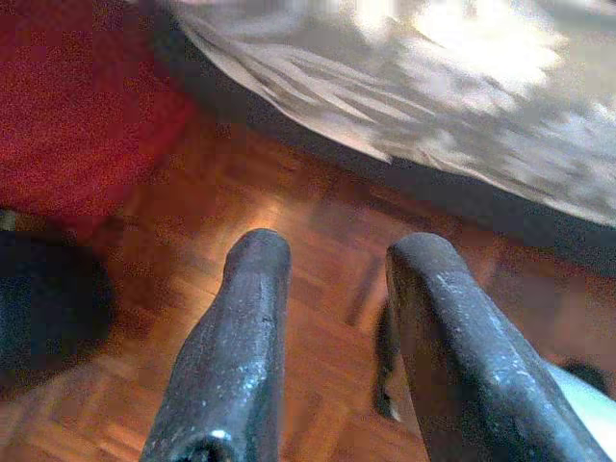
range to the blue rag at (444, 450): Not in view
